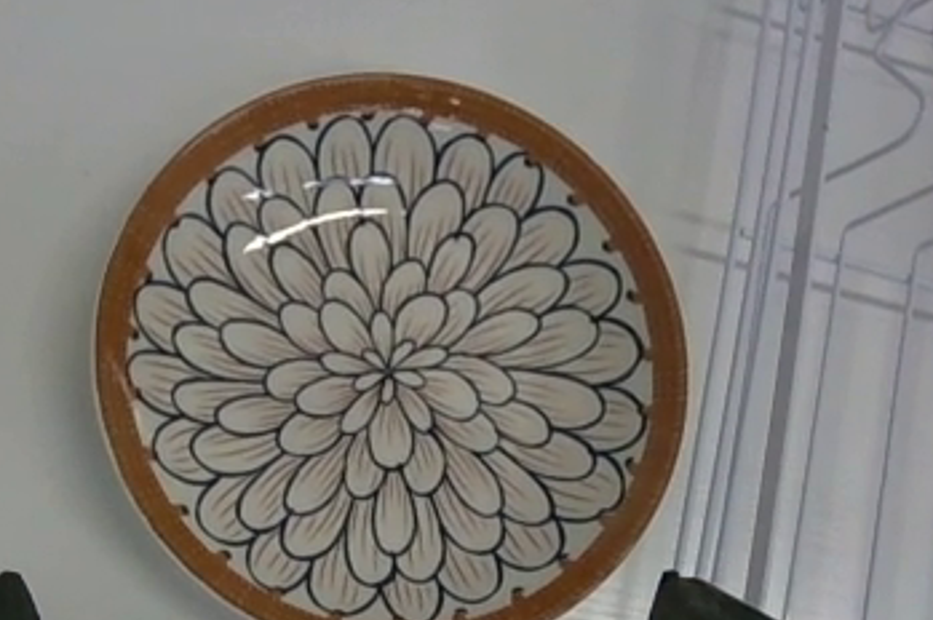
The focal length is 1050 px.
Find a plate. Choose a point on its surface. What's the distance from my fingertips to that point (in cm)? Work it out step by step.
Where the fingertips would meet: pixel (336, 596), depth ≈ 14.9 cm
Plate: pixel (388, 330), depth ≈ 38.4 cm
Forward = object depth − fingertip depth = 38.4 − 14.9 = 23.5 cm
Right of the fingertips ≈ 0.8 cm
Down from the fingertips ≈ -6.8 cm
Distance = √(forward² + right² + down²) = √(23.5² + 0.8² + (-6.8)²) = 24.5 cm
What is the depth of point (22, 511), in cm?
36.3
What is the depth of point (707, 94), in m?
0.428
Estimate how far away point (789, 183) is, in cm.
42.9
